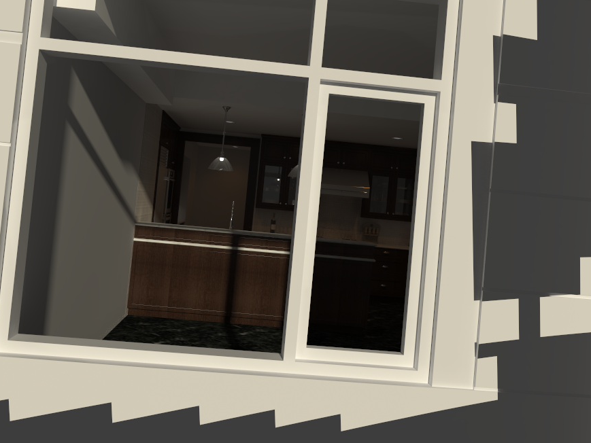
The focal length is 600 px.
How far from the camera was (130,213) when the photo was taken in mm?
6634

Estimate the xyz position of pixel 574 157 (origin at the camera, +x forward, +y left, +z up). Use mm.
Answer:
(3340, -1532, 352)

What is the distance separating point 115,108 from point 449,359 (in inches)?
145

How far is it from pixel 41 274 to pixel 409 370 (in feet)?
7.74

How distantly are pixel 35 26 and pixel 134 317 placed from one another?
14.7 feet

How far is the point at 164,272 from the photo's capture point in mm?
7034

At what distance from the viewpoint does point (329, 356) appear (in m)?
3.37

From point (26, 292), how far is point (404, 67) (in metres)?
4.29

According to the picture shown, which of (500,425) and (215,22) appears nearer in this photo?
(500,425)

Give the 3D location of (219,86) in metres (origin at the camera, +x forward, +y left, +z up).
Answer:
(6.91, 0.89, 1.58)

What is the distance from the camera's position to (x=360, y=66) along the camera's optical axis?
631 cm

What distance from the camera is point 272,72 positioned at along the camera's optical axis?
3.21m

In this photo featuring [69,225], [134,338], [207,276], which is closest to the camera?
[69,225]

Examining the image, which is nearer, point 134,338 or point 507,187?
point 507,187

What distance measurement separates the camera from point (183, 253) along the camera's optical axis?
7042 mm

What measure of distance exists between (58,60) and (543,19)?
290 centimetres

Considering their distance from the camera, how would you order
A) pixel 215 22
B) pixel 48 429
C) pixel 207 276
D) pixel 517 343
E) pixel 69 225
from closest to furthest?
pixel 48 429 → pixel 517 343 → pixel 69 225 → pixel 215 22 → pixel 207 276

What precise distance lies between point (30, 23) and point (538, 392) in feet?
11.1

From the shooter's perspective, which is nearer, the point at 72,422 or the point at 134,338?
the point at 72,422

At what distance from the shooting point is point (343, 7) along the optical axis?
14.6 ft

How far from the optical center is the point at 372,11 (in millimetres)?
4486

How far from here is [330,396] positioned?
10.6 feet

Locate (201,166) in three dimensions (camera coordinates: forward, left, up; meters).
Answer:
(13.77, 2.17, 1.27)
